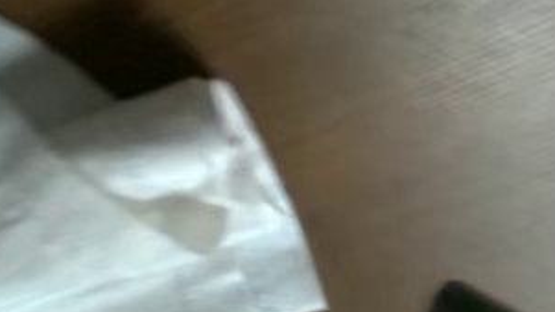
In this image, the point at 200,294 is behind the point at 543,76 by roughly 27 mm.
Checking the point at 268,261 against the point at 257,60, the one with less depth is the point at 257,60.
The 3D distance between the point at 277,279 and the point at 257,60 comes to 81 mm.
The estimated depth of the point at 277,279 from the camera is 198 mm.
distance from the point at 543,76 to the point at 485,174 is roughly 33 mm
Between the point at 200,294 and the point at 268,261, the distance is 24 mm.
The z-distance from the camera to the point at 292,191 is 176 mm.
